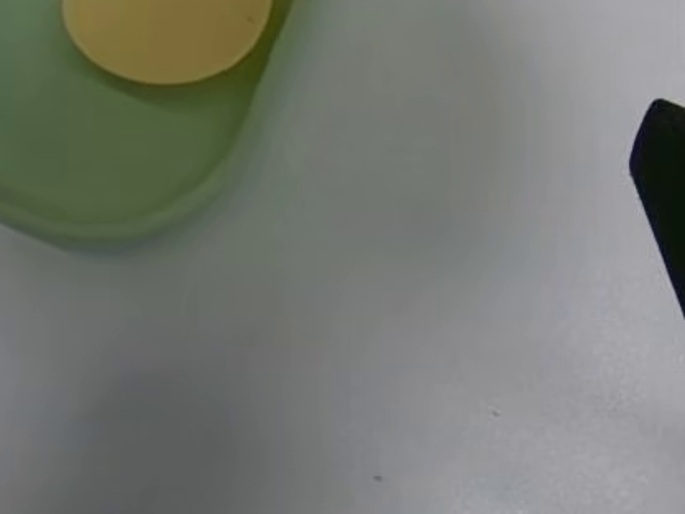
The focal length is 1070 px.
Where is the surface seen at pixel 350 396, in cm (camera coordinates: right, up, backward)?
(0.0, -2.7, -21.8)

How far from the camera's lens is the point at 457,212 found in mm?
218

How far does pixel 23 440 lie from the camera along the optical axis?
217 millimetres

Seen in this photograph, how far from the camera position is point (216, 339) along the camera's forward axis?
8.56 inches

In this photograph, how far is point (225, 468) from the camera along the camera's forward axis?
8.57 inches

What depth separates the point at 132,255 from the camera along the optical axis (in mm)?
217

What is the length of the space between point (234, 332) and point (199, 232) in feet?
0.070

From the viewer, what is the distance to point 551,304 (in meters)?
0.219

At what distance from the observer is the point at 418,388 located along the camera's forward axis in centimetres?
21.8

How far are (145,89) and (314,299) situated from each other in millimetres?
55

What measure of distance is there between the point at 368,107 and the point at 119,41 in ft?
0.170

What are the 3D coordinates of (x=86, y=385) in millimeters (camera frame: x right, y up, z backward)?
(-53, -27, -217)

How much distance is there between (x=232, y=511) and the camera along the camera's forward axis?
218mm

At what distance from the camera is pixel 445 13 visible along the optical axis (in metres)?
0.218

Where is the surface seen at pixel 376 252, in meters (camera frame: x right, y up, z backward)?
(0.006, 0.001, -0.218)

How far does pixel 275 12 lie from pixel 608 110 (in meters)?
0.067
